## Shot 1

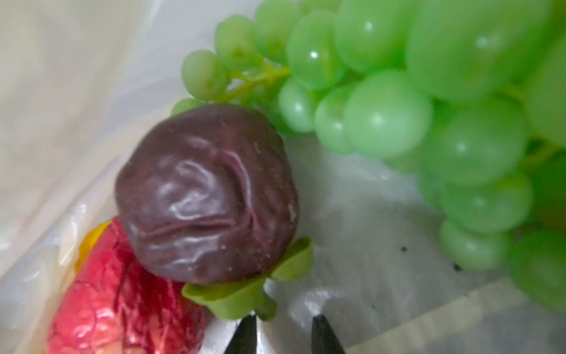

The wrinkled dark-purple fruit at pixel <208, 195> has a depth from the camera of 6.4 cm.
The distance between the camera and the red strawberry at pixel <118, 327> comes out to 7.6 cm.
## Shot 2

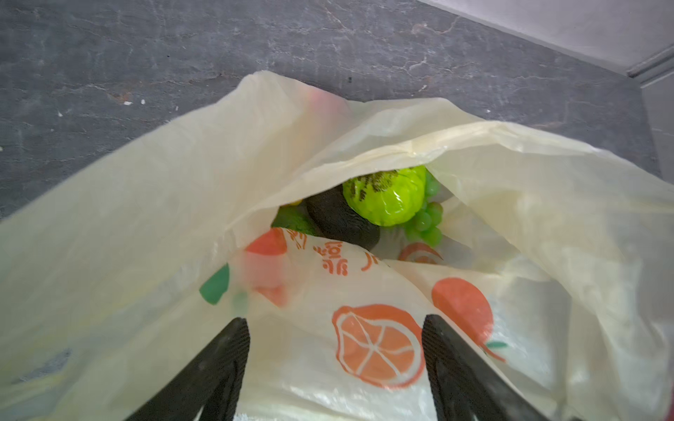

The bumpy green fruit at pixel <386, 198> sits 18.8 cm from the camera.
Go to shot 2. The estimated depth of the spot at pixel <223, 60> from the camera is 28.8 cm.
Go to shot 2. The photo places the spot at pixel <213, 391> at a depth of 6.9 cm.
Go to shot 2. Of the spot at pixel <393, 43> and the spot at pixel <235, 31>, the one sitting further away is the spot at pixel <393, 43>.
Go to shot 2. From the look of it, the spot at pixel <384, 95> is 32.9 cm from the camera.
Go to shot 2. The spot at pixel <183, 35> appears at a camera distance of 28.3 cm.
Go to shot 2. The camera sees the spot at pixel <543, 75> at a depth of 41.5 cm.
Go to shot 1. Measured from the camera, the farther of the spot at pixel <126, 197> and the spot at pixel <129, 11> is the spot at pixel <129, 11>.
